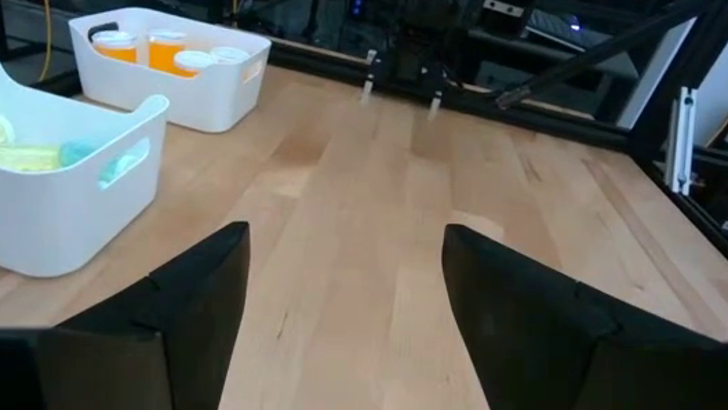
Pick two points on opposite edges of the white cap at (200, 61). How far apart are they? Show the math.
Real size ≈ 4.4 cm
Opposite edges: (174, 61), (217, 61)
Apparent size = 217 − 174 = 43 px
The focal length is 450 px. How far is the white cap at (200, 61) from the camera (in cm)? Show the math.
Distance from the camera = focal length × real size / apparent size = 450 × 4.4 / 43 = 46.0 cm
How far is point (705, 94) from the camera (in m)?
0.612
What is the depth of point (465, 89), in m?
0.703
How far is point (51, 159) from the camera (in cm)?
36.2
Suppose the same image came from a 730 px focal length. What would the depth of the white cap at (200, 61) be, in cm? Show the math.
Distance from the camera = focal length × real size / apparent size = 730 × 4.4 / 43 = 74.7 cm
